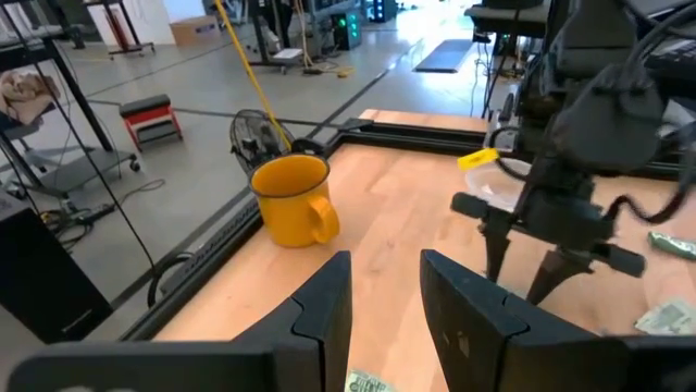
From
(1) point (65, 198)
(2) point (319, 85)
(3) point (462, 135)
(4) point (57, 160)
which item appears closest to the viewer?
(3) point (462, 135)

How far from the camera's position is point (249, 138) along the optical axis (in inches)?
70.77

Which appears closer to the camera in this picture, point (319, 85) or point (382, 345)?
point (382, 345)

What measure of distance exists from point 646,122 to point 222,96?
4288 millimetres

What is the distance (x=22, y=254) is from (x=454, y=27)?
224.18 inches

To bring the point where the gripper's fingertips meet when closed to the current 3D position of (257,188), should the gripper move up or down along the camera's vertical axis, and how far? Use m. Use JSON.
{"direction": "up", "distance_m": 0.033}

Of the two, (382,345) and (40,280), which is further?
(40,280)

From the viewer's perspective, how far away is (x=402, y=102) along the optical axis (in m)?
3.287

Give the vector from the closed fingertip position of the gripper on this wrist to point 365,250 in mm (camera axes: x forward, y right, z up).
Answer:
(369, 10, -50)

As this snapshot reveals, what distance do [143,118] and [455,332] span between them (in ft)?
11.032

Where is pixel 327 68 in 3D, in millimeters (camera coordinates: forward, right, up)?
(4490, -294, 1679)

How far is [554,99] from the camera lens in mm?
337

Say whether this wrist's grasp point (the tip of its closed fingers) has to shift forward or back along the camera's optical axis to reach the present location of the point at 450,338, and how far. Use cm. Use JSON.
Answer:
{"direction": "back", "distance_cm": 2.8}

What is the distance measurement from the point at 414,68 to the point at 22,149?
3.852 metres

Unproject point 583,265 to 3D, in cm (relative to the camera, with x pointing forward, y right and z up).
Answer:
(32.9, 21.9, -6.2)

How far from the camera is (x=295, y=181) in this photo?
509 millimetres

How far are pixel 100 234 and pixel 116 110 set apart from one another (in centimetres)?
252.9

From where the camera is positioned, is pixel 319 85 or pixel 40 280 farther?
pixel 319 85

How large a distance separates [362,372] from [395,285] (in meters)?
0.115

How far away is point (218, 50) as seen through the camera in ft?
18.609

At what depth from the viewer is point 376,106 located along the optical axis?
129.03 inches

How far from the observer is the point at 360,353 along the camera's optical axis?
355 millimetres

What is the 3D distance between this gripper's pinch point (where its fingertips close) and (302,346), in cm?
6.1

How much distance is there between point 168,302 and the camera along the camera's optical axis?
1.363 feet

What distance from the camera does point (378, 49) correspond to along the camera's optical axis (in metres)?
5.036

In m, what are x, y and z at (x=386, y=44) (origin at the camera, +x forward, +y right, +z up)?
(5.171, 0.526, 2.289)

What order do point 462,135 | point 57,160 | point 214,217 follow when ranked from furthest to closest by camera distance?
point 57,160 → point 214,217 → point 462,135
